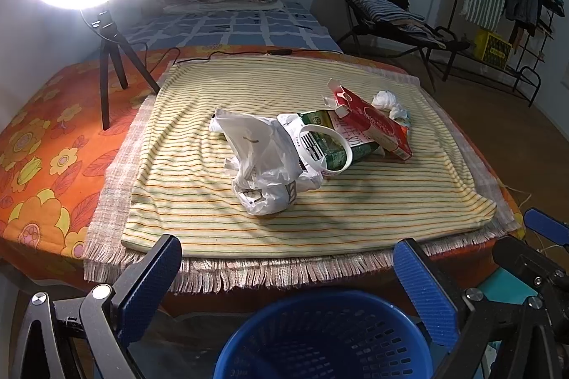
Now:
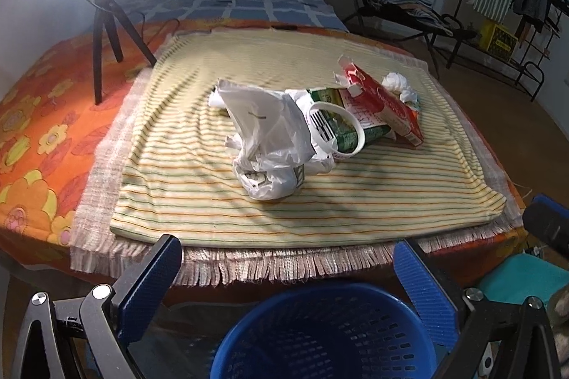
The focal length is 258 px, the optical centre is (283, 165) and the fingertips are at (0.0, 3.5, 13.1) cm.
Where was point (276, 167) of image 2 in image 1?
[269, 185]
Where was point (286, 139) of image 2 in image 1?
[277, 160]
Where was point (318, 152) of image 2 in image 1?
[308, 170]
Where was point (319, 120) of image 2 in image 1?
[309, 141]
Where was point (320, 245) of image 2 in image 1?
[312, 255]
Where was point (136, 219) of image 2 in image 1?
[145, 234]
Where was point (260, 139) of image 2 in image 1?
[255, 161]
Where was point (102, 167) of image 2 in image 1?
[112, 187]
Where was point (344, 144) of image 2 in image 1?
[333, 163]
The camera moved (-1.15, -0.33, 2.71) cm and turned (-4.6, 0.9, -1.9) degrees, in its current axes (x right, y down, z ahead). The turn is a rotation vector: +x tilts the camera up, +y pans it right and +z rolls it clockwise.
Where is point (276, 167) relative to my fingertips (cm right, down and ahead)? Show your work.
In image 1: (269, 185)
Lens distortion: small
Without the rotation = (269, 185) rotated by (4.6, -0.9, 1.9) degrees = (265, 164)
Disparity in x = 265 − 276 = -11 px
Pixels from centre = 265 − 283 = -18 px
Depth = (focal length × move right − pixels from centre × move ahead) ÷ disparity = (258 × (-1.15) − (-18) × 2.71) ÷ (-11) = (-296.7 − (-48.78)) ÷ (-11) = -247.92 ÷ (-11) = 22.5 cm
Right of the camera = (x − centre x) × depth ÷ focal length = (276 − 283) × 22.5 ÷ 258 = -0.6 cm
Down from the camera = (y − centre y) × depth ÷ focal length = (167 − 165) × 22.5 ÷ 258 = 0.2 cm
Offset = (right, down, depth) − fingertips = (-0.6, 0.2, 22.5) − (0.0, 3.5, 13.1) = (-0.6, -3.3, 9.4) cm
If I closed now, would that point be between the fingertips? no
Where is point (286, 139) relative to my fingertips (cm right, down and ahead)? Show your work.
In image 1: (277, 160)
Lens distortion: small
Without the rotation = (277, 160) rotated by (4.6, -0.9, 1.9) degrees = (273, 139)
Disparity in x = 273 − 286 = -13 px
Pixels from centre = 273 − 283 = -10 px
Depth = (focal length × move right − pixels from centre × move ahead) ÷ disparity = (258 × (-1.15) − (-10) × 2.71) ÷ (-13) = (-296.7 − (-27.1)) ÷ (-13) = -269.6 ÷ (-13) = 20.7 cm
Right of the camera = (x − centre x) × depth ÷ focal length = (286 − 283) × 20.7 ÷ 258 = 0.2 cm
Down from the camera = (y − centre y) × depth ÷ focal length = (139 − 165) × 20.7 ÷ 258 = -2.1 cm
Offset = (right, down, depth) − fingertips = (0.2, -2.1, 20.7) − (0.0, 3.5, 13.1) = (0.2, -5.6, 7.6) cm
If I closed now, would that point be between the fingertips? no
